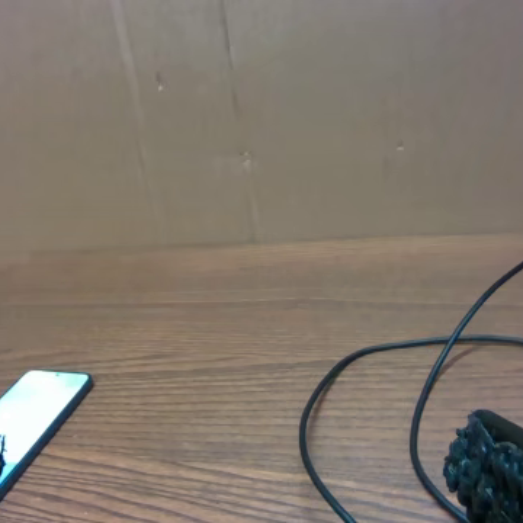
What is the Euclidean distance from the gripper fingertips to the phone @ (34,407)? Report lengths in millimetres. Leave out the unit. -> 357
